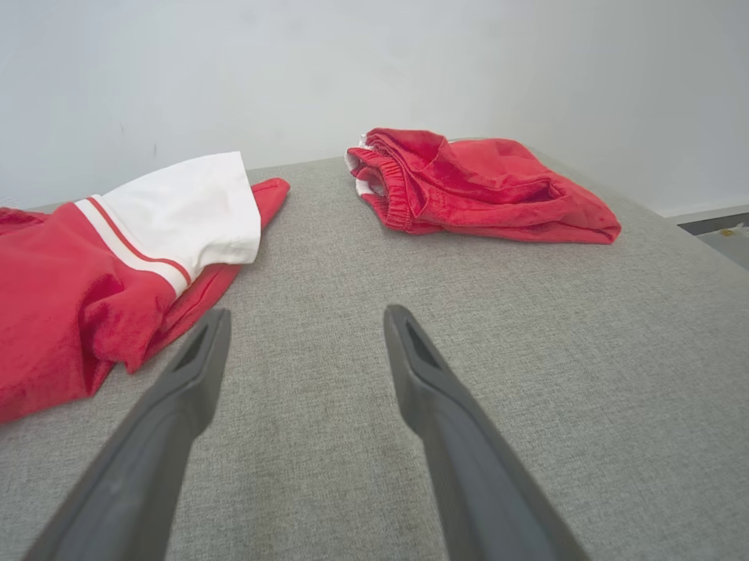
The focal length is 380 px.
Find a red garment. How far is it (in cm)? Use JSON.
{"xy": [465, 187], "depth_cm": 24.7}
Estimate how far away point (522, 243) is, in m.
0.252
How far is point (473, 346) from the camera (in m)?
0.193
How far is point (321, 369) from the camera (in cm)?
18.8
